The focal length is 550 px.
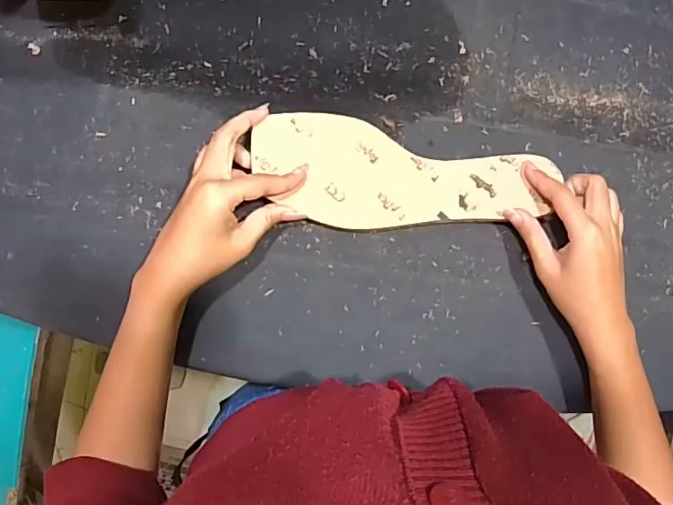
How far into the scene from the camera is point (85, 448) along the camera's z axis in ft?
1.198

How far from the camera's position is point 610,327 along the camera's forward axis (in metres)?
0.353

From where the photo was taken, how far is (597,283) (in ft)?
1.155

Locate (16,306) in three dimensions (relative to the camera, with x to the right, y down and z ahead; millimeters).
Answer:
(-282, 55, 421)

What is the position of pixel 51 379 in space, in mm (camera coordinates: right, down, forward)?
(-590, 279, 1007)

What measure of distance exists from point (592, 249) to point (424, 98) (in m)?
0.190

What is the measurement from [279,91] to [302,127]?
0.182ft

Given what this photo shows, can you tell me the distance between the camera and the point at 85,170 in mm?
425

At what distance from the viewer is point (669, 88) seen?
0.453m

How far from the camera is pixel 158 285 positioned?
35.9 centimetres

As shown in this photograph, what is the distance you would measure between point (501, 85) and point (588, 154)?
101 mm

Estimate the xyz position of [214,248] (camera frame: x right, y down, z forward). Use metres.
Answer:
(-0.083, -0.002, 0.365)

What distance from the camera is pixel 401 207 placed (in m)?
0.409

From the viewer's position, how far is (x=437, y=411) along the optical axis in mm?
291

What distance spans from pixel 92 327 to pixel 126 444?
0.108 m

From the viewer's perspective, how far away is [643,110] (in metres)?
0.456
